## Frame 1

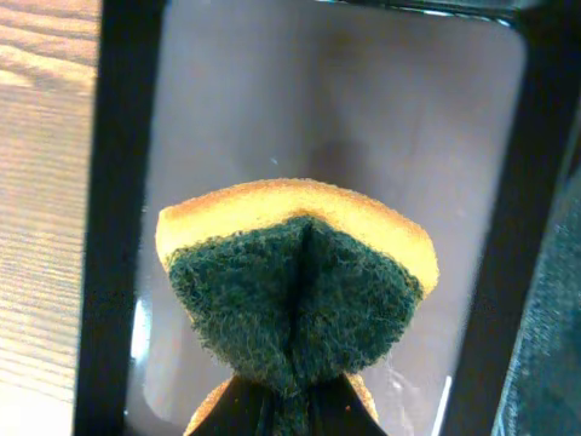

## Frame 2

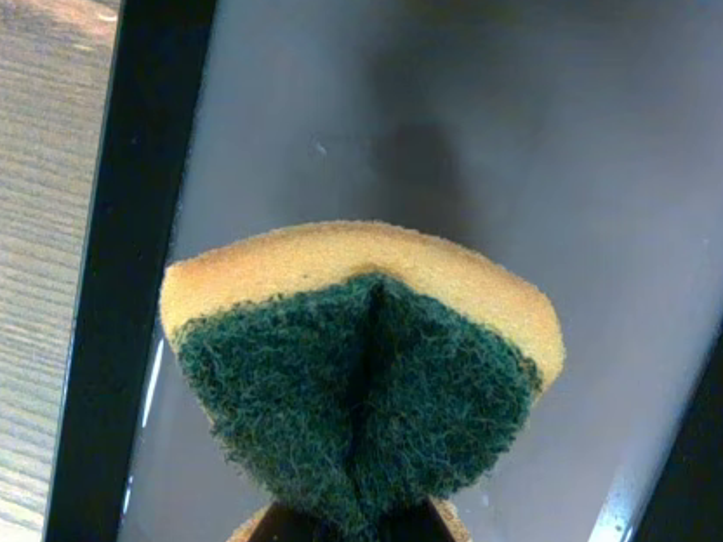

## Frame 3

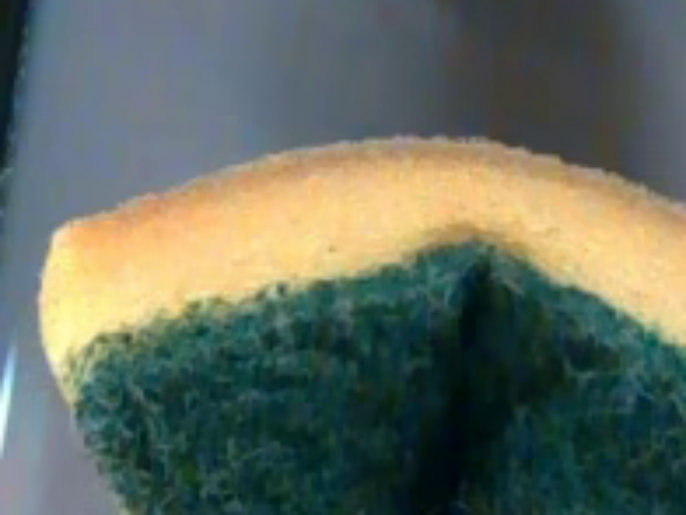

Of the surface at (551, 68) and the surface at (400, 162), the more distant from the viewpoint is the surface at (551, 68).
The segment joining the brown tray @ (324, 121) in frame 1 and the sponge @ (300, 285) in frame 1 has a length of 12.9 centimeters.
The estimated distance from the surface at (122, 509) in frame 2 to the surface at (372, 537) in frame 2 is 16.2 centimeters.
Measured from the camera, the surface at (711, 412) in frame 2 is 16.9 centimeters away.
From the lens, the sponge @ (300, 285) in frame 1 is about 7.7 centimeters away.
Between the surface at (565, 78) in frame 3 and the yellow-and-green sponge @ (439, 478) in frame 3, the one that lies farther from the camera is the surface at (565, 78) in frame 3.
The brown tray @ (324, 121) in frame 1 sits 19.0 centimeters from the camera.
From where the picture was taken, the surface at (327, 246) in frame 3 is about 7.8 centimeters away.
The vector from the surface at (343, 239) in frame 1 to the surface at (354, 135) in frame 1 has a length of 12.4 centimeters.
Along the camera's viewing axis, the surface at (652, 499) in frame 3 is 7.6 centimeters out.
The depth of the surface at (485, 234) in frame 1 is 18.8 centimeters.
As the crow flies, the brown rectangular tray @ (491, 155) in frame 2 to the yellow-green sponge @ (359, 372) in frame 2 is 11.0 centimeters.
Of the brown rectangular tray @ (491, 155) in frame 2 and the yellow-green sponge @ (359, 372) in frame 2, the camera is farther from the brown rectangular tray.
